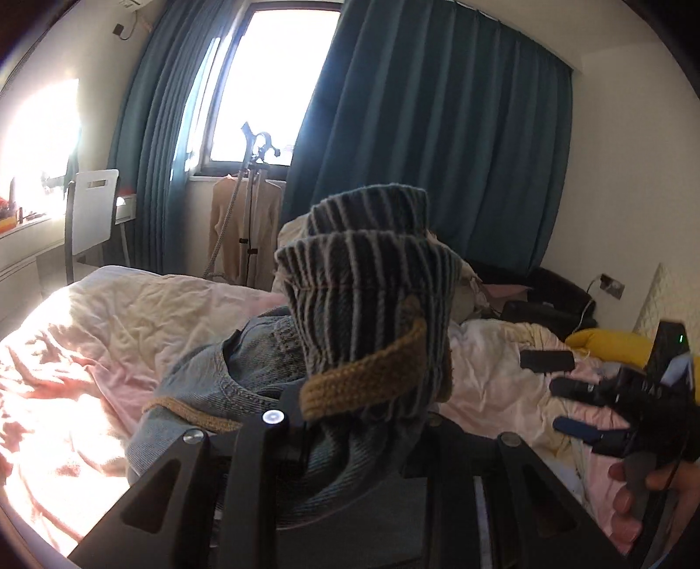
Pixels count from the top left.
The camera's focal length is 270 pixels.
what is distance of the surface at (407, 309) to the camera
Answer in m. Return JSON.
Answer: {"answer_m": 0.074}
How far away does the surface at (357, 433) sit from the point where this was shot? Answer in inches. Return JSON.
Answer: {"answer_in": 2.9}
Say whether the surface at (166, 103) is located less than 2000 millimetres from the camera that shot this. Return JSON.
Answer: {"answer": true}
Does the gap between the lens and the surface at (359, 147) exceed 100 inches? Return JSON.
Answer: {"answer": false}
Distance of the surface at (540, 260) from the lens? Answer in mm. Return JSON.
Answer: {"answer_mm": 1533}
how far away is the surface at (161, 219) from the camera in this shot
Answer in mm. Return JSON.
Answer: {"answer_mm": 1255}
